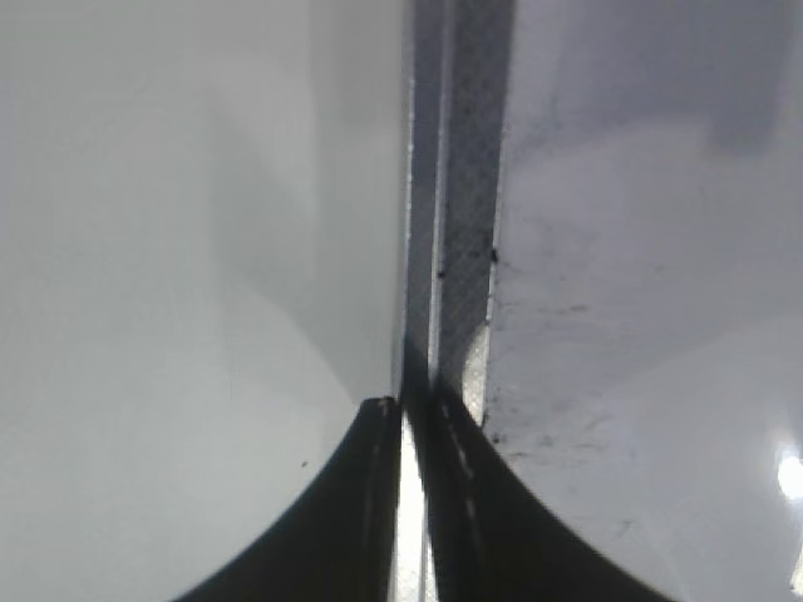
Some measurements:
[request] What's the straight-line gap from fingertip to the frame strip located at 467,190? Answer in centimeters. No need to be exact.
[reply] About 5 cm.
